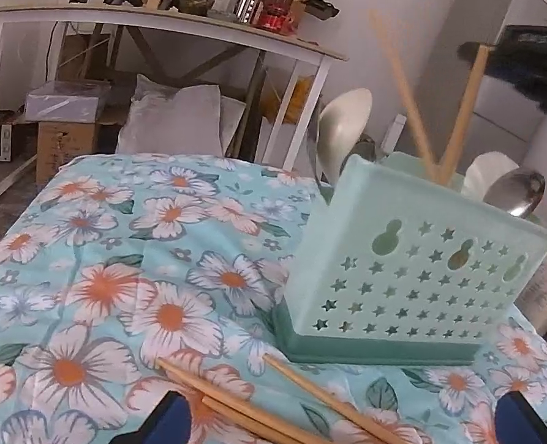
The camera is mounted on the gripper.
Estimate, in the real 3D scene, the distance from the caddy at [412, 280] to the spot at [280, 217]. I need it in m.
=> 0.19 m.
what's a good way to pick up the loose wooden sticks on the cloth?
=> grip one at a time around its middle and lift gently so it doesn't roll or drag the cloth.
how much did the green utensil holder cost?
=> i can't tell its price from a photo.
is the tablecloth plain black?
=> no, it's light blue with a flower pattern.
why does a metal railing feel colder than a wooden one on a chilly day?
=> metal conducts heat away from your hand faster than wood does.
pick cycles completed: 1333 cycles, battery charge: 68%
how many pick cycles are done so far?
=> 1333 cycles
